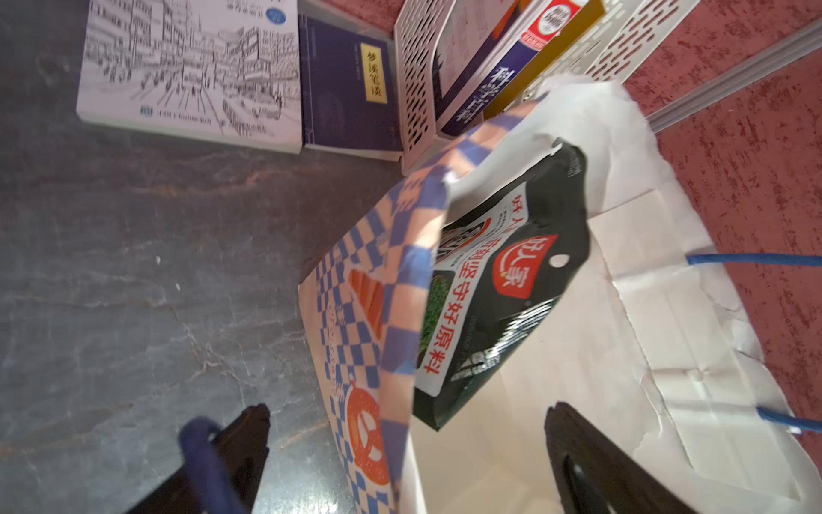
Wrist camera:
The approach depth from the fingertips to the white book @ (192, 67) is about 294 mm.
Lining the jaws up with the white book @ (192, 67) requires a translation of 227 mm to the left and 117 mm up.
The along-axis distance from the fingertips to the dark blue book @ (349, 95) works out to 382 mm.
The left/right gap between the gripper fingers and the dark blue book @ (349, 95) measures 79 mm to the left.
